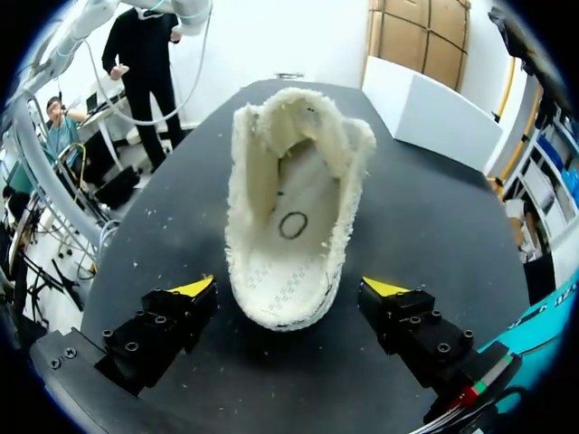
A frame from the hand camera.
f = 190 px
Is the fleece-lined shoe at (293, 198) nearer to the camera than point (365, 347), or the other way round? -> Point (365, 347).
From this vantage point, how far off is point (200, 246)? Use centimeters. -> About 16.4 cm.
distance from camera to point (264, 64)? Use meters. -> About 1.145 m.
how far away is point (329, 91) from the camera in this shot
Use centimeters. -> About 48.4 cm.
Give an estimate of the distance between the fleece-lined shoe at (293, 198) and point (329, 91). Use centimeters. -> About 47.6 cm.
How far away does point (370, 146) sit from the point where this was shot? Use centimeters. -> About 10.4 cm.
